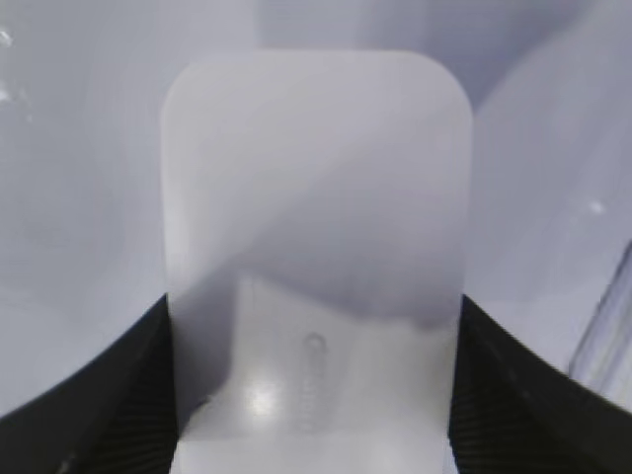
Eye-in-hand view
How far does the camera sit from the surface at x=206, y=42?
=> 6.5in
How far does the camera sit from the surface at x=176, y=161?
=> 3.8in
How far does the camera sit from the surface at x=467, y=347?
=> 3.7in
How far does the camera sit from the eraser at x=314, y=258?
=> 3.9in
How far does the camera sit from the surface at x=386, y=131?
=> 3.8in
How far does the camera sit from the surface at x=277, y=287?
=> 4.0in
